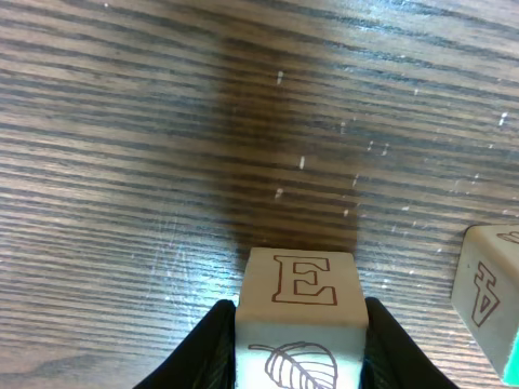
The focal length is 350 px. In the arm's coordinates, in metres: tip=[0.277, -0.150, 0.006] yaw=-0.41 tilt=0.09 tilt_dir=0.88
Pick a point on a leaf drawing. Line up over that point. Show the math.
Leaf drawing: at (301, 366)
Going straight down, the gripper lands at: (286, 319)
Offset right in the picture ~ 0.004 m
Offset up in the picture ~ -0.001 m
Picture right, in the arm's axes = (cos(yaw), sin(yaw)) = (cos(-0.41), sin(-0.41)) = (0.917, -0.399)
Picture up, in the arm's axes = (-sin(yaw), cos(yaw)) = (0.399, 0.917)
Move = offset right * picture right + offset up * picture up = 0.004 * (0.917, -0.399) + (-0.001) * (0.399, 0.917) = (0.003, -0.003) m
New position = tip + move = (0.277, -0.150) + (0.003, -0.003) = (0.280, -0.153) m
Distance to move = sqrt(0.003**2 + (-0.003)**2) = 0.004 m
Lined up before the move (within 0.02 m)? 0.004 < 0.02, so yes
